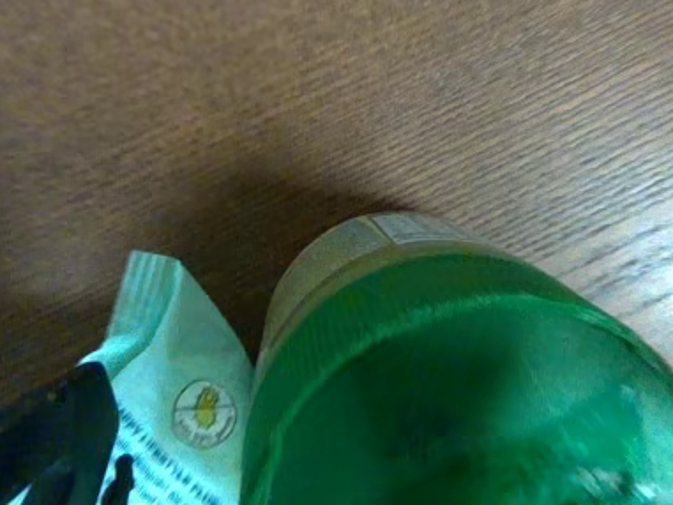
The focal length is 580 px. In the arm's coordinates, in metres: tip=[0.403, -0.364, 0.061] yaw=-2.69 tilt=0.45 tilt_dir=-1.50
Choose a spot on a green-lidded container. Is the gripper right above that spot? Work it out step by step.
Green-lidded container: pixel (460, 391)
Where the gripper would land: (403, 393)
Offset right in the picture ≈ 0.005 m
Offset up in the picture ≈ 0.008 m
Picture right, in the arm's axes = (cos(yaw), sin(yaw)) = (cos(-2.69), sin(-2.69)) = (-0.900, -0.436)
Picture up, in the arm's axes = (-sin(yaw), cos(yaw)) = (0.436, -0.900)
Move = offset right × picture right + offset up × picture up = 0.005 × (-0.900, -0.436) + 0.008 × (0.436, -0.900) = (-0.001, -0.009) m
New position = tip + move = (0.403, -0.364) + (-0.001, -0.009) = (0.402, -0.373) m
Length of the move = √((-0.001)² + (-0.009)²) = 0.009 m
Lined up (within 0.02 m)? 0.009 < 0.02, so yes
